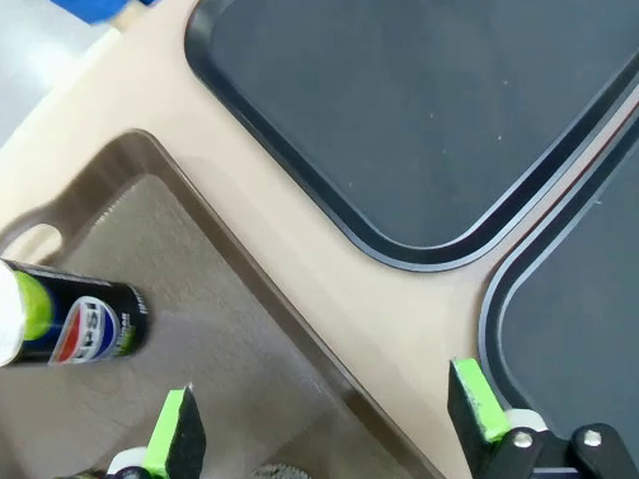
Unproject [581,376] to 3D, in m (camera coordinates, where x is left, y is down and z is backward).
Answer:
(-0.155, 0.080, -0.233)

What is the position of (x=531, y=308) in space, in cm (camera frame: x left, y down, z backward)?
(-12.2, 3.9, -24.4)

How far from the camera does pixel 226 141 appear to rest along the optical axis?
0.288 m

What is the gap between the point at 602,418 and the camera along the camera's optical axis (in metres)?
0.227

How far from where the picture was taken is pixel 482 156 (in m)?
0.259

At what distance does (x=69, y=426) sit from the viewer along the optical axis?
11.00 inches

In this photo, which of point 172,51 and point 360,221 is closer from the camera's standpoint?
point 360,221

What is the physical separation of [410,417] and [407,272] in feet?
0.275

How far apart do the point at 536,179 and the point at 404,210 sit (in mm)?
83

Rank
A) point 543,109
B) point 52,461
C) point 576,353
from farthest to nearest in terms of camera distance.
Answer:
1. point 52,461
2. point 543,109
3. point 576,353

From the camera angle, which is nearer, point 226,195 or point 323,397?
point 323,397

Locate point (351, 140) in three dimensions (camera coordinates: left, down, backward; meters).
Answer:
(-0.019, -0.060, -0.273)

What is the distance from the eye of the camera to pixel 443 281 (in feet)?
0.836

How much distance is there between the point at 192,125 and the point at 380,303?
168mm

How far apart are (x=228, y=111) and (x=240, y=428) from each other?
0.655 feet

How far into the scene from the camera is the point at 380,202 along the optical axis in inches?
10.47

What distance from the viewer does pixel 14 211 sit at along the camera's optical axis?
1.028 feet

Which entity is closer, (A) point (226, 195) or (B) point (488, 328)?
(B) point (488, 328)

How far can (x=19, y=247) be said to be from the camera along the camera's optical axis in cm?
29.2

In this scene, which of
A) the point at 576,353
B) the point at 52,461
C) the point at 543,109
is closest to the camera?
the point at 576,353

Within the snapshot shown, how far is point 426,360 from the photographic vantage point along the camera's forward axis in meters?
0.251

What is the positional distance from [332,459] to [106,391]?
15.7 cm

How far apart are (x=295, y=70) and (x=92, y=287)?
183 mm
